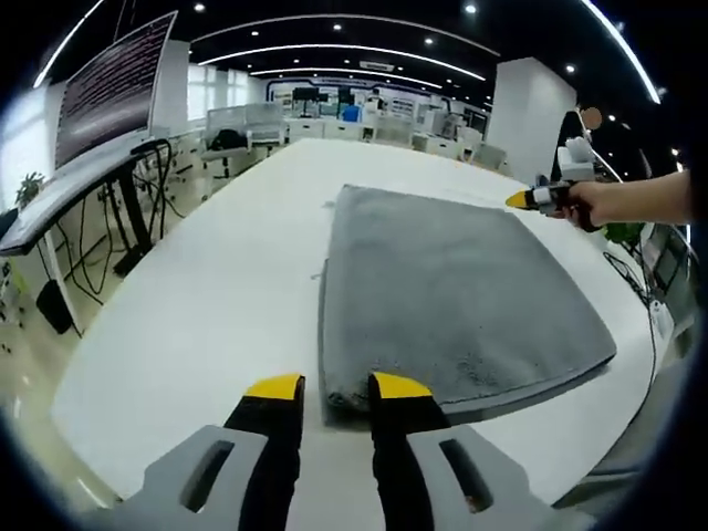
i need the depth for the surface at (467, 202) Approximately 43.5 cm.
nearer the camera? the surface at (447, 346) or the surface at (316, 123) Should be the surface at (447, 346).
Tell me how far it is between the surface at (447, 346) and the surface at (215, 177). ~354.5 cm
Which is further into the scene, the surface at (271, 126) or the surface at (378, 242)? Looks like the surface at (271, 126).
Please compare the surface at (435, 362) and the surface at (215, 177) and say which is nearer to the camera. The surface at (435, 362) is closest.
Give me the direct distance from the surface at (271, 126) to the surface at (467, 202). About 264.3 cm, straight-line.
